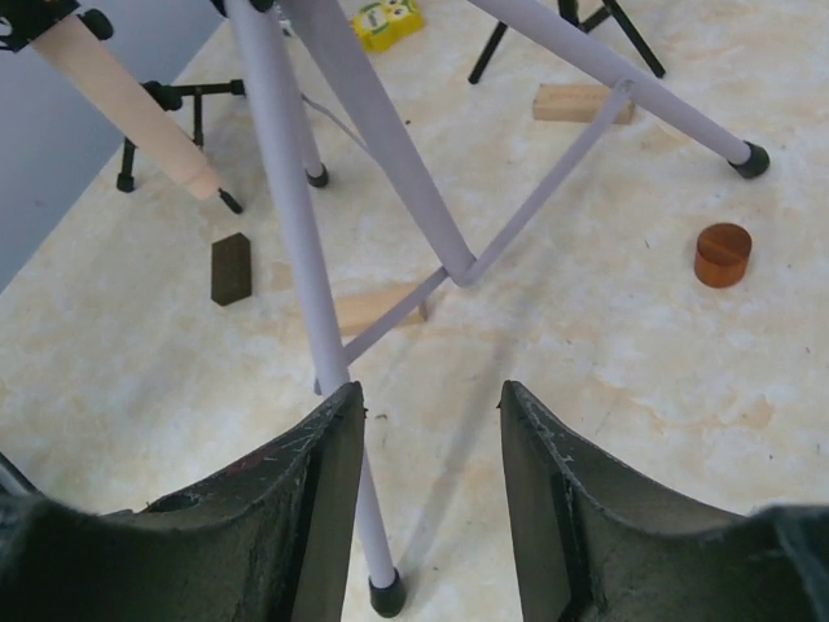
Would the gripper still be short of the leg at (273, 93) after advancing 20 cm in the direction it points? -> nope
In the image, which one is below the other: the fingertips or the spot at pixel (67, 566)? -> the spot at pixel (67, 566)
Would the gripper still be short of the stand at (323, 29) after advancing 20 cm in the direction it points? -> nope
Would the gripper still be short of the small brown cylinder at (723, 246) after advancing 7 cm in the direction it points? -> yep
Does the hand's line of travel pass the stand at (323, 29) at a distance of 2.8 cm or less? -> nope
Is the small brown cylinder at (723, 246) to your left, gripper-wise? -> nope
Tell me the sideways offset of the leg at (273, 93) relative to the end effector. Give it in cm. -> 5.1 to the left
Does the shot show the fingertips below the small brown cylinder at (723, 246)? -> yep
